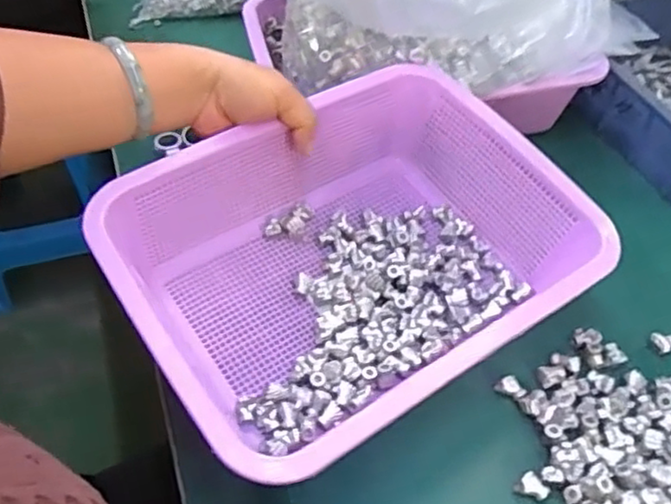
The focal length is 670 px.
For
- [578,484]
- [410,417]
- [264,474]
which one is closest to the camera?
[264,474]

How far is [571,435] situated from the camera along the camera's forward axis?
425 mm

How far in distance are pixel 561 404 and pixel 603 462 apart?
0.043 metres

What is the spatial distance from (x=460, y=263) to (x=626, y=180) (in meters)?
0.211

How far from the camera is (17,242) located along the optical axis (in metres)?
1.306

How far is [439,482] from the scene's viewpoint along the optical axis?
416 mm

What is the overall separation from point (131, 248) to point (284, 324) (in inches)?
4.66

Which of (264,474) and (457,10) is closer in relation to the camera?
(264,474)

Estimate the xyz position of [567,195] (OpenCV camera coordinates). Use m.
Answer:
(0.163, -0.040, 0.480)

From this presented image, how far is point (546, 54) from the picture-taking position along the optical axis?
552 millimetres

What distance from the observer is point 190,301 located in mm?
476

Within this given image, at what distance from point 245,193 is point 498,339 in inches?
8.36

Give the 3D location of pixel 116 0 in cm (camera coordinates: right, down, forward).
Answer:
(-28.2, -32.3, 83.7)

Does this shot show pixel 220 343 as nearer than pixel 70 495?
No

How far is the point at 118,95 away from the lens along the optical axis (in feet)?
1.379

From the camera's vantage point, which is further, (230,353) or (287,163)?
(287,163)

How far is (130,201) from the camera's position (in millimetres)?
432

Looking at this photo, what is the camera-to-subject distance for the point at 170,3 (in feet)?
2.586

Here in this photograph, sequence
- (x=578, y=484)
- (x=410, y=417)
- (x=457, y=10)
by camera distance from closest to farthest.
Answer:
(x=578, y=484) < (x=410, y=417) < (x=457, y=10)

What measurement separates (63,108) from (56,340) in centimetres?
113.5

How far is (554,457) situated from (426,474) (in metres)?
0.077

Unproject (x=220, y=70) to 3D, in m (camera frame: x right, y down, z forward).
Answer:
(-0.079, -0.124, 0.452)

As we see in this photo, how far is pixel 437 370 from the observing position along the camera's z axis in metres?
0.381
